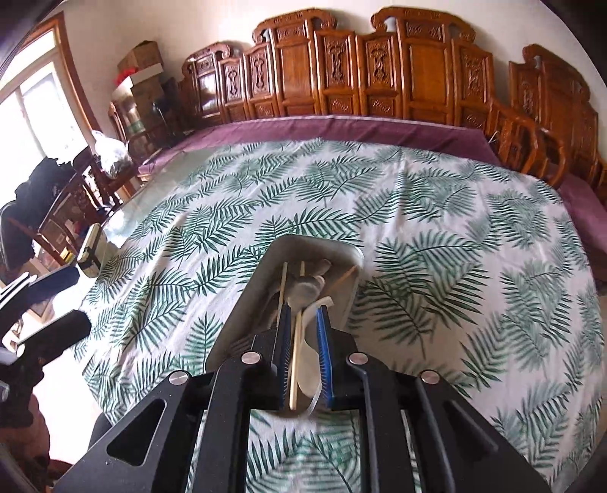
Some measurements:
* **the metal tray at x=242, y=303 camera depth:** 260 millimetres
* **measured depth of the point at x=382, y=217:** 372 millimetres
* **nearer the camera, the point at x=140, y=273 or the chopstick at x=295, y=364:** the chopstick at x=295, y=364
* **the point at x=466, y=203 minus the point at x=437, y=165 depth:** -87 millimetres
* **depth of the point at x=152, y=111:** 1276 millimetres
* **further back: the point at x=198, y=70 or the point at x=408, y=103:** the point at x=198, y=70
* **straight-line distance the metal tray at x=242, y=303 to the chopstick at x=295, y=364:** 91 millimetres
